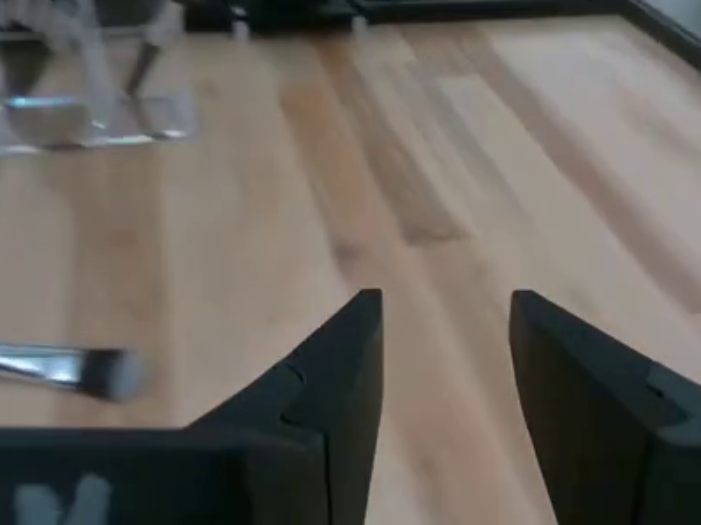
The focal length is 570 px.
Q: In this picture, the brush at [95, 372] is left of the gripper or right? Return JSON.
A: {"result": "left"}
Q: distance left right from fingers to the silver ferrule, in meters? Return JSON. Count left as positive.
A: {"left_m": 0.167}
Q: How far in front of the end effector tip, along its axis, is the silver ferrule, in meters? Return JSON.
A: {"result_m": 0.107}
